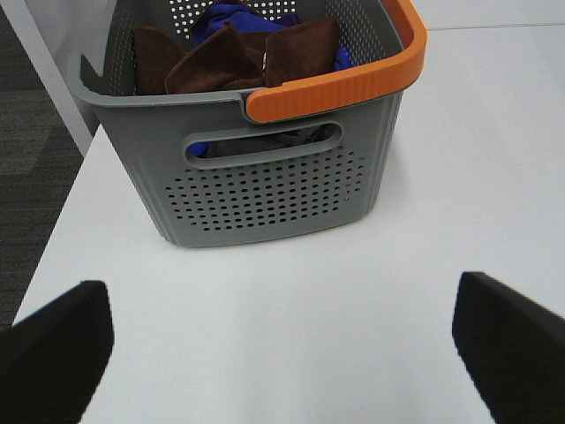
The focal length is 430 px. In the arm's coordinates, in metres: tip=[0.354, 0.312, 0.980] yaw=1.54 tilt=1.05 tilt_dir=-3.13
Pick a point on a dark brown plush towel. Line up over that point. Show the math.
Dark brown plush towel: at (234, 57)
Going straight down, the gripper lands: below the picture
Error right in the picture ≈ -0.059 m
Error up in the picture ≈ 0.365 m
Picture right, in the arm's axes = (cos(yaw), sin(yaw)) = (cos(1.54), sin(1.54)) = (0.031, 1.000)
Picture up, in the arm's axes = (-sin(yaw), cos(yaw)) = (-1.000, 0.031)
Move = error right × picture right + error up × picture up = -0.059 × (0.031, 1.000) + 0.365 × (-1.000, 0.031) = (-0.367, -0.048) m
Target = tip + move = (0.354, 0.312) + (-0.367, -0.048) = (-0.013, 0.264) m
Length of the move = √((-0.367)² + (-0.048)²) = 0.370 m
Already lined up (within 0.02 m)? 0.370 ≥ 0.02, so no
